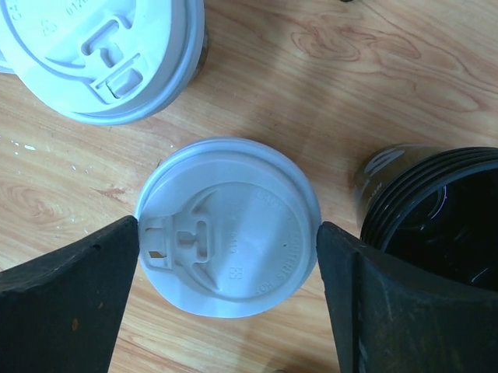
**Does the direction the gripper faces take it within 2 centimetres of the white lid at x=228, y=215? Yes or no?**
Yes

